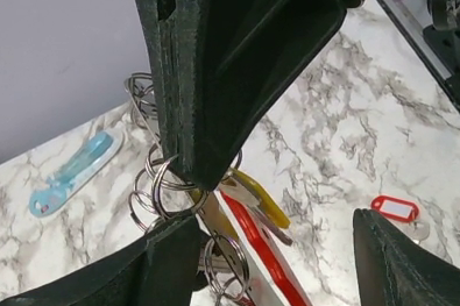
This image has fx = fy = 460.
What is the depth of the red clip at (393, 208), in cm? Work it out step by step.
True span ≈ 4.8 cm
Edge pixels: (371, 202), (417, 215)
Span in the image = √((417 - 371)² + (215 - 202)²) = 48 px
Depth = focal length × true span / span in the image = 460 × 4.8 / 48 = 46.0 cm
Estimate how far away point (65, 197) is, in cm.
63.9
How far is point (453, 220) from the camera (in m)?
0.421
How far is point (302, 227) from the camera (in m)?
0.474
